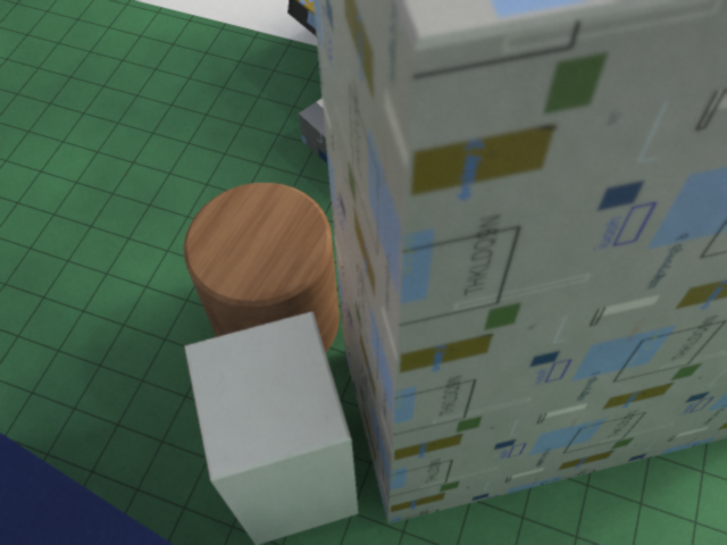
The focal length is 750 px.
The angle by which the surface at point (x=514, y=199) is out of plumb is 0 deg.
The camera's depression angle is 59 deg.
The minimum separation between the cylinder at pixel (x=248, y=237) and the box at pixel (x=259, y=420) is 0.02m.
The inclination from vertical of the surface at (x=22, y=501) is 90 deg.
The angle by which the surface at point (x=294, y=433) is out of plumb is 90 deg.
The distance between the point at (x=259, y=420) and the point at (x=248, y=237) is 0.08m.
